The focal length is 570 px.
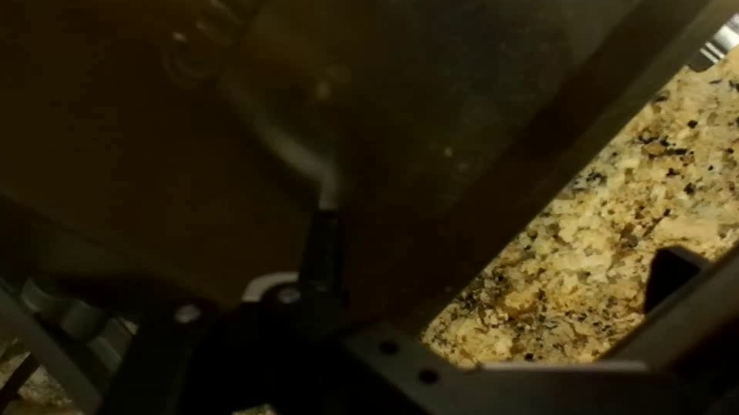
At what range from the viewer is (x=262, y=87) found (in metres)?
0.149

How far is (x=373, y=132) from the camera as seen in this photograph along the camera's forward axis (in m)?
0.153

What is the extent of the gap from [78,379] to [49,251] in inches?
1.71

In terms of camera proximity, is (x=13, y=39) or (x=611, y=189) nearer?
(x=13, y=39)

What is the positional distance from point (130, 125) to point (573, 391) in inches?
5.06

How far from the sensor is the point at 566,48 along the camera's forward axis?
138 mm

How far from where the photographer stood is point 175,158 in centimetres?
16.0

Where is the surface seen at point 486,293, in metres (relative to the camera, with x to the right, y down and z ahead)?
(0.074, 0.055, 0.357)

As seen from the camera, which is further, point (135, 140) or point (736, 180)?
point (736, 180)

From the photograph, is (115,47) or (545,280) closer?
(115,47)

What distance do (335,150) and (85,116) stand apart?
68 millimetres

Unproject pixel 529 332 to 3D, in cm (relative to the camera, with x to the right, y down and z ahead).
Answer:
(10.4, 8.1, 36.7)

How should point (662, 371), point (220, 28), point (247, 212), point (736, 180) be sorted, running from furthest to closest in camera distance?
point (736, 180)
point (247, 212)
point (220, 28)
point (662, 371)

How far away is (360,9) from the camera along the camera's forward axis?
0.139 m

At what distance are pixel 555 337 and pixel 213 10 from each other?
30.8 centimetres

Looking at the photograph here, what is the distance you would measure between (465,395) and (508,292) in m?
0.287

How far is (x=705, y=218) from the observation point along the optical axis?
0.320m

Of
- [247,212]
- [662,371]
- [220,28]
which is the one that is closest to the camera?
[662,371]

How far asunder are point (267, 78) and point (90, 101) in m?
0.048

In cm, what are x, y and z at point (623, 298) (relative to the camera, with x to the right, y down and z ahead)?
(15.9, 5.7, 35.0)

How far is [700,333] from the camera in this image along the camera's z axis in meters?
0.102

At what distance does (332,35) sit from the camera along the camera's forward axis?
142 millimetres

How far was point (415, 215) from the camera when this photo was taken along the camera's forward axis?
0.531 feet
